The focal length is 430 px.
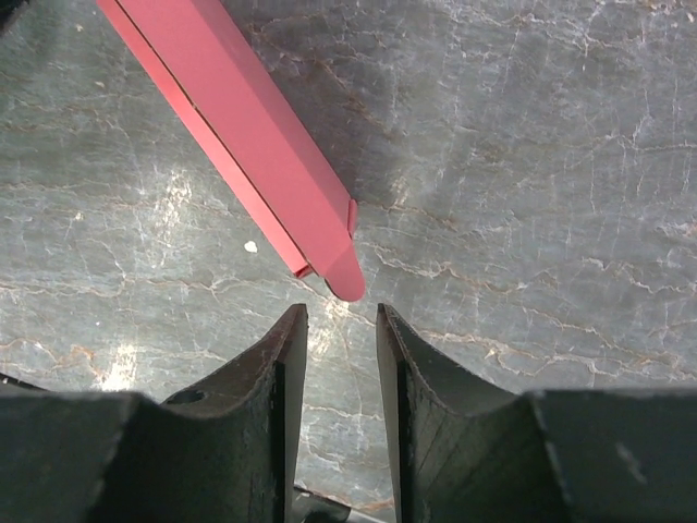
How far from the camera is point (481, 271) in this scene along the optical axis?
0.24 meters

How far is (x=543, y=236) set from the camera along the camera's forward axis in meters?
0.24

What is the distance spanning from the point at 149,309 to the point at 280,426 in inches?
7.83

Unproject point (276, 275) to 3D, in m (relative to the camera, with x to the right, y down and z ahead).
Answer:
(-0.041, 0.007, 0.246)

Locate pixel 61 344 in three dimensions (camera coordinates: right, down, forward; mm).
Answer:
(-179, 52, 264)

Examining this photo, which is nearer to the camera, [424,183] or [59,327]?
[424,183]

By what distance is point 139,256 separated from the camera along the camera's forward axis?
0.24 meters

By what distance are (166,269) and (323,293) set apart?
0.09m

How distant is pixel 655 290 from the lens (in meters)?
0.24

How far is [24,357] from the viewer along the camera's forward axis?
10.52 inches

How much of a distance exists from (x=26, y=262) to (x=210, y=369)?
0.12 m

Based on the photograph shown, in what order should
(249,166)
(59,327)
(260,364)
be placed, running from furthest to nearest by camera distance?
(59,327)
(249,166)
(260,364)

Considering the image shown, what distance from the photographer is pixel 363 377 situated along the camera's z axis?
267 mm

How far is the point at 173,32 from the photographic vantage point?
0.12 meters

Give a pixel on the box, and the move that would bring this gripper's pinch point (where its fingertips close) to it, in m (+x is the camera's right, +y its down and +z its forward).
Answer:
[249, 142], offset (-0.029, -0.056, -0.014)

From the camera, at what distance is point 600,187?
0.743 feet

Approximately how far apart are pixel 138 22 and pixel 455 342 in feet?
0.72

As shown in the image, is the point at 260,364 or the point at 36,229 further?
the point at 36,229
